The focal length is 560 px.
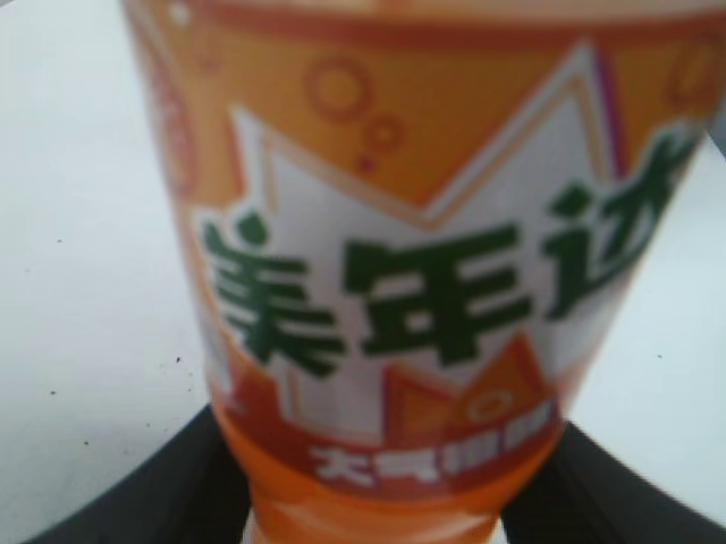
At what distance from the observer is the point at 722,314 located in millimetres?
235

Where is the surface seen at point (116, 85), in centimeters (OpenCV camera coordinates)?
(-16.2, -11.0, 37.0)

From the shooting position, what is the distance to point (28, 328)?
0.713 feet

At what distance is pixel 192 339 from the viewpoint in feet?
0.716

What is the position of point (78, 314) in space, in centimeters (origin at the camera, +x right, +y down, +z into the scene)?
(-11.3, 2.4, 22.4)

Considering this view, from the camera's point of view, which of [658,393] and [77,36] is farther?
[77,36]

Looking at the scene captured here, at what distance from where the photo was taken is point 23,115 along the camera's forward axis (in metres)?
0.335

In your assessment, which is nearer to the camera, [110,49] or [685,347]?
[685,347]

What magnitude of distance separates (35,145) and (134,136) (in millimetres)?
51

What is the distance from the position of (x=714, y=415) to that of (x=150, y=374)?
20.2cm

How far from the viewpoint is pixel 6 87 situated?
1.174ft

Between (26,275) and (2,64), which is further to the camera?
(2,64)

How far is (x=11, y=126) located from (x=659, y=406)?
0.356 m

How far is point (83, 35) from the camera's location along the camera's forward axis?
0.421 metres

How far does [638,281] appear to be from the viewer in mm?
248

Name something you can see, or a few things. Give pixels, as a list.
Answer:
- bottle (420, 283)

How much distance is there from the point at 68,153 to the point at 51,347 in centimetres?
14.0

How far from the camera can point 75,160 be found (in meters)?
0.304
